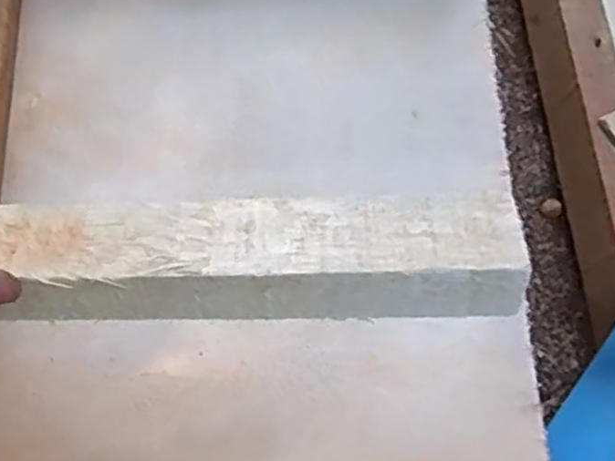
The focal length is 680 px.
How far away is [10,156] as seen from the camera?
479 mm

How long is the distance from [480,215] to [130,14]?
323mm

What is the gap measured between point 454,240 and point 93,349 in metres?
0.242

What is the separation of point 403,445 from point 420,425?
0.055ft

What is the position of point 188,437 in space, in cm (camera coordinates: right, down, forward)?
(-7.6, 13.2, 42.7)

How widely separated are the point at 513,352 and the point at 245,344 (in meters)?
0.171

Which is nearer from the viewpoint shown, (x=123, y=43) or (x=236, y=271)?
(x=236, y=271)

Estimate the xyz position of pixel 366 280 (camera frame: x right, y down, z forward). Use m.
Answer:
(0.027, 0.023, 0.326)

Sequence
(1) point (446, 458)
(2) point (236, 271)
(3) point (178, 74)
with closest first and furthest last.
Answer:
(2) point (236, 271) < (1) point (446, 458) < (3) point (178, 74)

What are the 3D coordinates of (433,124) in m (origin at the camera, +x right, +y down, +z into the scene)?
(0.089, -0.076, 0.511)

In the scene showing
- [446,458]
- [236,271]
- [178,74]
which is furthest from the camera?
[178,74]

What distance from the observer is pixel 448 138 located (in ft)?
1.665

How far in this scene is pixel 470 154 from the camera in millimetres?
504

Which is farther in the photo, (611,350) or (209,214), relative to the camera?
(611,350)

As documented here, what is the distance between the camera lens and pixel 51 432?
1.386 feet

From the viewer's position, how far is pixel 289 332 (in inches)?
17.81

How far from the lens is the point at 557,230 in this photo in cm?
59.9

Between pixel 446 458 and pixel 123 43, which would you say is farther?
pixel 123 43

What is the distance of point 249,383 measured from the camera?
0.440m

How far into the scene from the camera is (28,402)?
0.425 metres

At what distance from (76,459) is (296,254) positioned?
0.700 ft

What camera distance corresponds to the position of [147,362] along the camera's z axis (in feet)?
1.434

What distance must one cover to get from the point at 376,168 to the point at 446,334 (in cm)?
12.6
